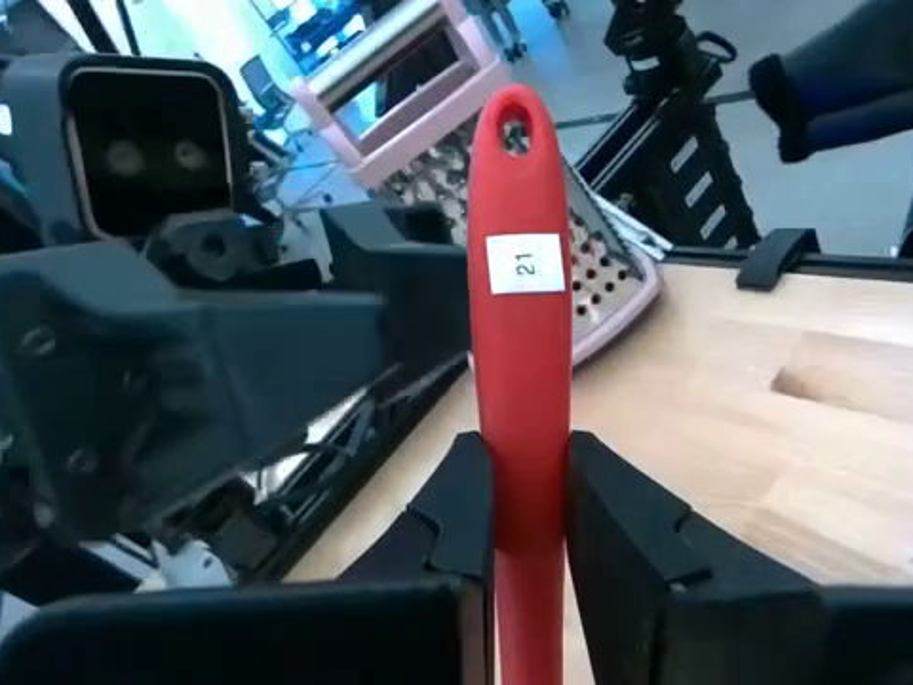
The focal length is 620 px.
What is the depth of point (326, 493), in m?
0.494
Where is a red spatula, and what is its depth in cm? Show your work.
Pixel: (518, 196)
Edges: (479, 387), (570, 384)
Span in the image = √((570 − 479)² + (387 − 384)²) = 91 px
Real span ≈ 1.5 cm
Distance from the camera = focal length × real span ÷ span in the image = 620 × 1.5 ÷ 91 = 10.2 cm
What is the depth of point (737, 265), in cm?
43.6
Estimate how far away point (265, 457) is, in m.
0.117
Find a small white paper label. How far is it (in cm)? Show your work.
Pixel: (524, 255)
Edges: (490, 265), (562, 262)
Span in the image = √((562 − 490)² + (265 − 262)²) = 72 px
Real span ≈ 1.2 cm
Distance from the camera = focal length × real span ÷ span in the image = 620 × 1.2 ÷ 72 = 10.3 cm
